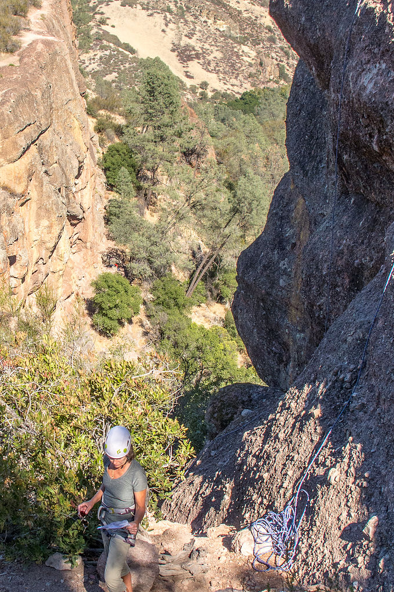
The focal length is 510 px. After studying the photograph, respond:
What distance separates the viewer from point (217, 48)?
56332 mm

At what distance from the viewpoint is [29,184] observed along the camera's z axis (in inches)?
651

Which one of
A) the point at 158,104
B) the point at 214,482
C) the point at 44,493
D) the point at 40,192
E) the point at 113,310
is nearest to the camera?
the point at 44,493

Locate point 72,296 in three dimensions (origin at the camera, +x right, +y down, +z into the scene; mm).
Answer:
(-5347, 45, 21515)

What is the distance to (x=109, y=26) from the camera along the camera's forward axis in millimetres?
51486

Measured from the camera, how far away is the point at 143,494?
370 cm

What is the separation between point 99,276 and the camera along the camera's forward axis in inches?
900

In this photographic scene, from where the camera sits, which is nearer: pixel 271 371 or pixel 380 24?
pixel 380 24

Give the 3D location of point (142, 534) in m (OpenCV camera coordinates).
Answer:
(-0.53, 2.31, 4.81)

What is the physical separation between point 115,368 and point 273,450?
1898 millimetres

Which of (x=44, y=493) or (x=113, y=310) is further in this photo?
(x=113, y=310)

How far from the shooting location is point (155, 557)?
447cm

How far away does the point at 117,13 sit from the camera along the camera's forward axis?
177 feet

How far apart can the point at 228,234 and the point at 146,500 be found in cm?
2349

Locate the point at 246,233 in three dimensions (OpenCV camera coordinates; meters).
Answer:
(2.61, -3.34, 27.34)

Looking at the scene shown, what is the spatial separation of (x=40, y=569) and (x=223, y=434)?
336 centimetres

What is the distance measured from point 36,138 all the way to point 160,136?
1209 centimetres

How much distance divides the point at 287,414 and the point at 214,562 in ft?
5.04

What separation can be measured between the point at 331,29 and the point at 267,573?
5.95 m

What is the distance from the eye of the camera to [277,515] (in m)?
4.27

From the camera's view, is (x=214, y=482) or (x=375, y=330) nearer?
(x=375, y=330)

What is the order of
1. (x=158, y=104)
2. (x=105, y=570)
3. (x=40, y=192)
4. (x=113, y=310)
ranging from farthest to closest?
(x=158, y=104) > (x=113, y=310) > (x=40, y=192) > (x=105, y=570)

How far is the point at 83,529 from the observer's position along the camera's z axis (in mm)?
4584
